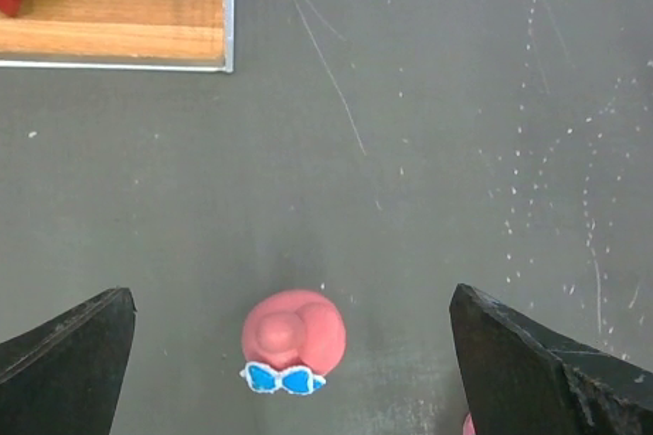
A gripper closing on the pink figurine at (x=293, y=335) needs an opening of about 1.6 inches.
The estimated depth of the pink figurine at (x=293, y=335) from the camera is 8.0 inches.
